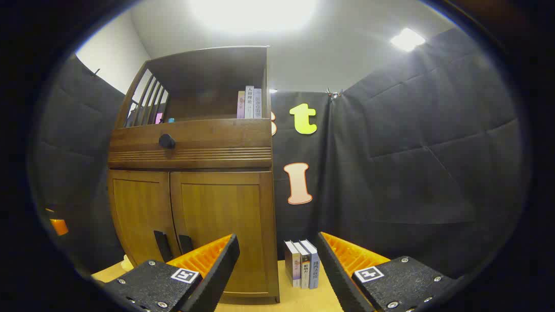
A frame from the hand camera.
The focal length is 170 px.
Query: How far into the scene is the spot at pixel [268, 260], counting from the camera in cm?
Result: around 36.1 cm
Query: How far into the scene is the spot at pixel [361, 261], counting from the camera in cm?
Result: around 7.5 cm
Query: How far into the scene is the cabinet near [196, 193], counting from the camera in cm?
Result: around 36.4 cm
Query: How far into the scene is the spot at pixel [342, 248], counting from the camera in cm?
Result: around 10.1 cm
Query: How far into the scene is the spot at pixel [278, 158], counting from the camera in cm?
Result: around 111.0 cm
